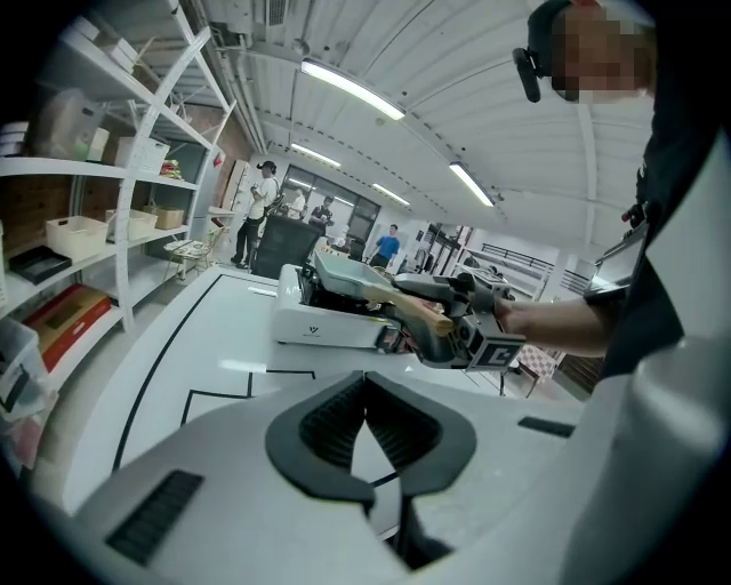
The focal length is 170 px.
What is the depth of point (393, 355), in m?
0.38
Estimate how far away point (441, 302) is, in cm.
22.7
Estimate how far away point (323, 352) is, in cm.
30.6
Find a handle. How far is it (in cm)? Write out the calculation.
Position in the image: (407, 303)
Endpoints: (364, 284), (452, 329)
Size in pixels = sqrt((452 - 364)^2 + (329 - 284)^2) = 99 px
True size ≈ 14.4 cm
Distance from the camera = focal length * true size / size in pixels = 170 * 14.4 / 99 = 24.7 cm
